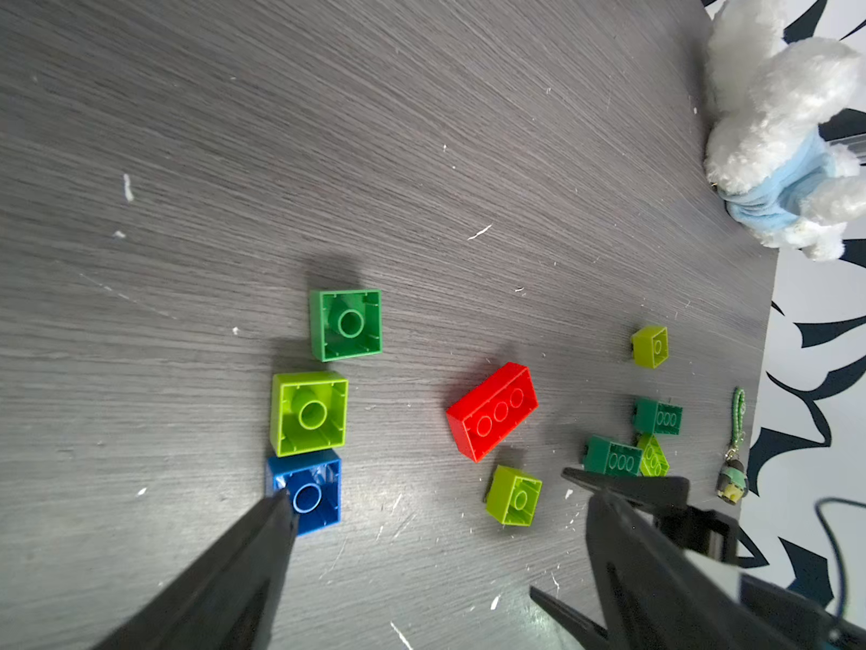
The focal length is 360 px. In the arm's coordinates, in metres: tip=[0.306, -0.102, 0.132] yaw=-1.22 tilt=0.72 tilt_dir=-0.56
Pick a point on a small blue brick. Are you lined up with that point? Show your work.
Small blue brick: at (306, 472)
Going straight down, the gripper lands at: (317, 415)
Offset right in the picture ≈ -0.006 m
Offset up in the picture ≈ -0.028 m
Picture right, in the arm's axes = (cos(yaw), sin(yaw)) = (cos(-1.22), sin(-1.22)) = (0.344, -0.939)
Picture up, in the arm's axes = (-sin(yaw), cos(yaw)) = (0.939, 0.344)
Move = offset right × picture right + offset up × picture up = -0.006 × (0.344, -0.939) + (-0.028) × (0.939, 0.344) = (-0.028, -0.004) m
New position = tip + move = (0.306, -0.102) + (-0.028, -0.004) = (0.278, -0.106) m
Length of the move = √((-0.028)² + (-0.004)²) = 0.028 m
Lined up (within 0.02 m)? 0.028 ≥ 0.02, so no
